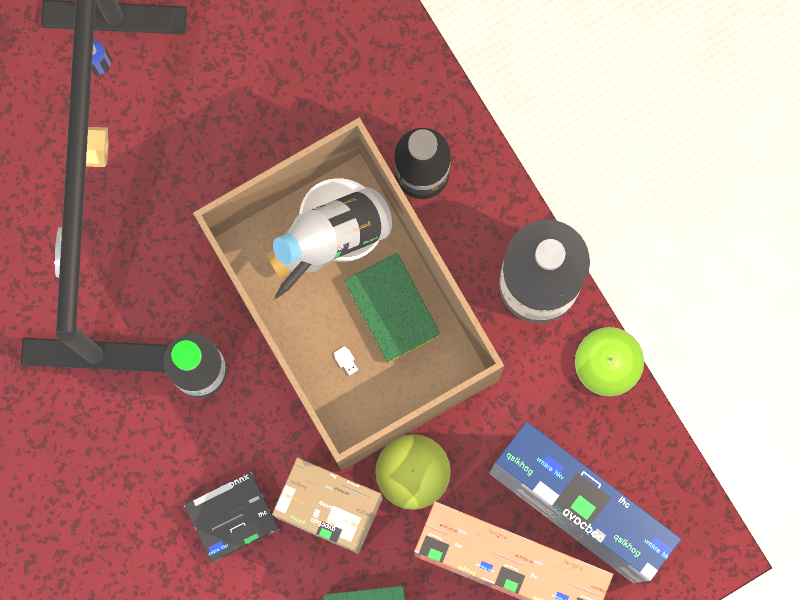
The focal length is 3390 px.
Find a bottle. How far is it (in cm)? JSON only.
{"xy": [422, 163], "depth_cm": 355.7}
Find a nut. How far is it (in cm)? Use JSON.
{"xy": [97, 147], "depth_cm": 351.4}
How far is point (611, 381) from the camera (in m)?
3.66
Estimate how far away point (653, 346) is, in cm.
445.8
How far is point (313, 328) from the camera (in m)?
3.73
